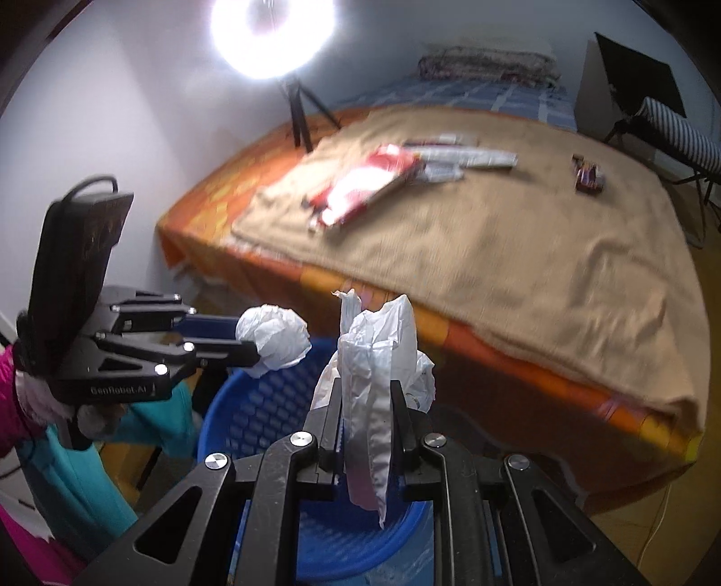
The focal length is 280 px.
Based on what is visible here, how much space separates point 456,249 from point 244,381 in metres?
0.272

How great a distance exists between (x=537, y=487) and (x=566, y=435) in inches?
8.03

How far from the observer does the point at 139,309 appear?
0.154 metres

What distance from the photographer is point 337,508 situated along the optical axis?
350 mm

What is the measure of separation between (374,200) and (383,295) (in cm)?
12.2

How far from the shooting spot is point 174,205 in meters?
0.679

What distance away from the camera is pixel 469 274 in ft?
0.737

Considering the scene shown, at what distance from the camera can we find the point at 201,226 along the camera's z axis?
1.550 feet

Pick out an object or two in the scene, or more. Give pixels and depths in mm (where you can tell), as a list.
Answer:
- dark candy bar wrapper (586, 173)
- white plastic bag (376, 355)
- striped chair (676, 135)
- tripod (297, 107): 440 mm
- tissue (272, 338): 177 mm

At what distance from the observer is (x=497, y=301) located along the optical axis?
0.205 metres

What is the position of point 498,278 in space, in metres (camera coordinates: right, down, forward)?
(0.116, -0.029, 0.214)

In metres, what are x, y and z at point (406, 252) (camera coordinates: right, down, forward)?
(0.043, -0.058, 0.258)

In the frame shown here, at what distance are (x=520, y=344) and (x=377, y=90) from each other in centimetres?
137.9

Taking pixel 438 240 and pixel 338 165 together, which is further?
pixel 338 165

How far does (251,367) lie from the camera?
0.177 m

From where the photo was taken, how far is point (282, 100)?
821mm

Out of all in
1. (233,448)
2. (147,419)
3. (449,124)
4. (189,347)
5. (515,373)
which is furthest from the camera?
(449,124)

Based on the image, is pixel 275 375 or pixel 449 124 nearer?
pixel 275 375
